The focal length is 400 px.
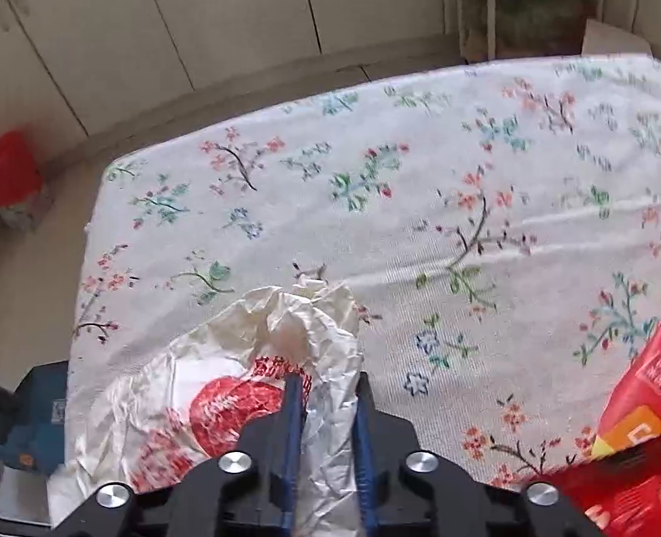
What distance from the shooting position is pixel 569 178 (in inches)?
7.28

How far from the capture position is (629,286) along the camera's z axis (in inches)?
5.74

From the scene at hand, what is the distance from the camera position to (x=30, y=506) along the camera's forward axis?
1.648 feet

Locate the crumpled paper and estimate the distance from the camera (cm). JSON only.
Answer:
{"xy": [298, 356], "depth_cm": 12.5}

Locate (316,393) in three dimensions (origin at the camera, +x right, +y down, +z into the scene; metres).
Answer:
(-0.004, 0.036, 0.110)

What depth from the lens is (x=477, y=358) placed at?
14.3 centimetres

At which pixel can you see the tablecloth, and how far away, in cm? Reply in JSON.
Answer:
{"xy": [454, 135], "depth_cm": 21.2}

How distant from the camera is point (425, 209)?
18.6cm

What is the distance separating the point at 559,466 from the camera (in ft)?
0.373

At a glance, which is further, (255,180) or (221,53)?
(221,53)

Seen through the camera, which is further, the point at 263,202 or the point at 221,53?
the point at 221,53

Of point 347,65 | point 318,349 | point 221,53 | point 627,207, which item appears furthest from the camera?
point 347,65

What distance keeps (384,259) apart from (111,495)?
0.140m

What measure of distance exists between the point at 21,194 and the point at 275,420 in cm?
118.1

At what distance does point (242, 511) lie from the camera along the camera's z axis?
0.216 ft

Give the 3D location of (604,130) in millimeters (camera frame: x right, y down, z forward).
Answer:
(176, -91, 201)

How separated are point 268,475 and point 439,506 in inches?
1.44

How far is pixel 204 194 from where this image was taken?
8.35 inches

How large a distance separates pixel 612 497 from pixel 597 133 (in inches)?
8.09
